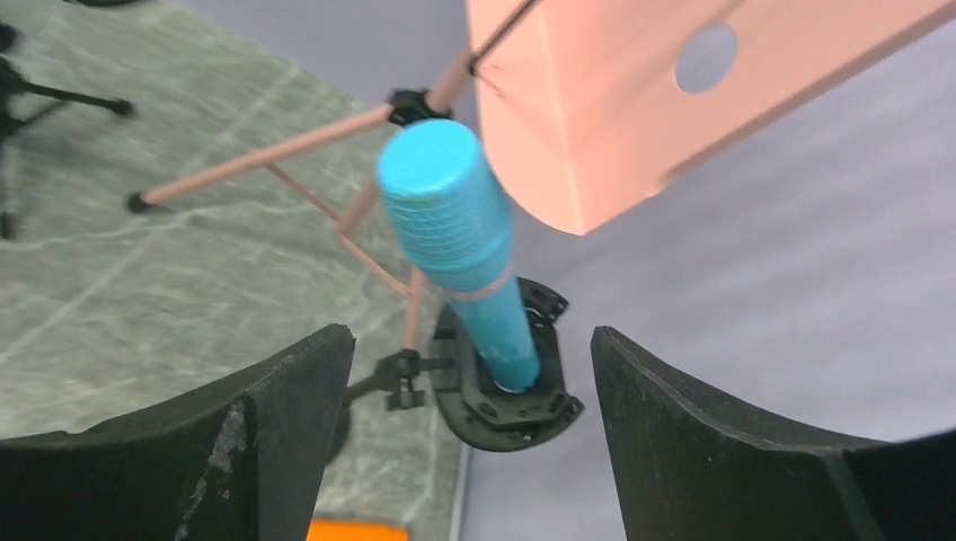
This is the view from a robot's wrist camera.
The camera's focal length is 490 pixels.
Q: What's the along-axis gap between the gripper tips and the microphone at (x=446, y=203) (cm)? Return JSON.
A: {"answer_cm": 4}
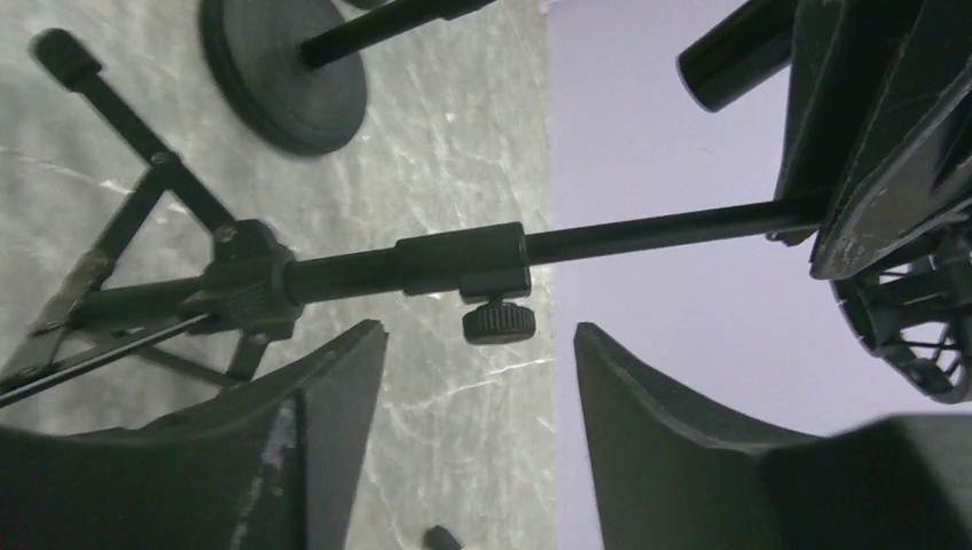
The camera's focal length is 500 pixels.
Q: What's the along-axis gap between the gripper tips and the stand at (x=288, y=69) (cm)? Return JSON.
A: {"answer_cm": 19}
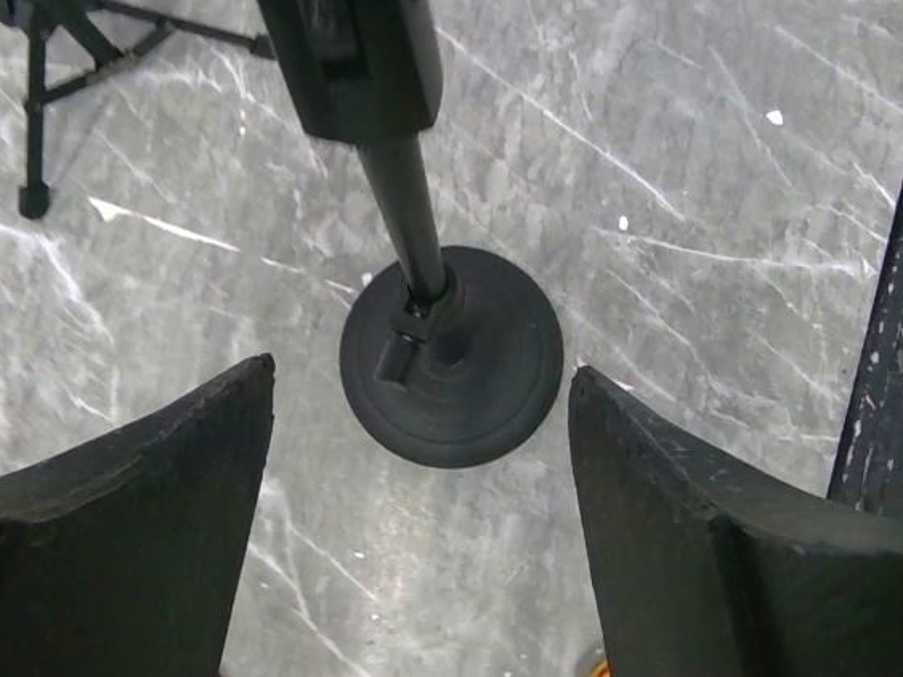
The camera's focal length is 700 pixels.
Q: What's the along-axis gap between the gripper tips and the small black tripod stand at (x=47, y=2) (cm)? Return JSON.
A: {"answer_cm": 25}
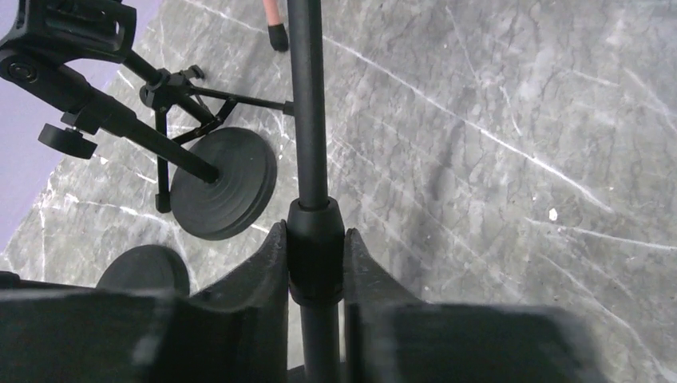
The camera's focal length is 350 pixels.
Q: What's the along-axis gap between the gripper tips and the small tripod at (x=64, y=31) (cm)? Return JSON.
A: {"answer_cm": 9}
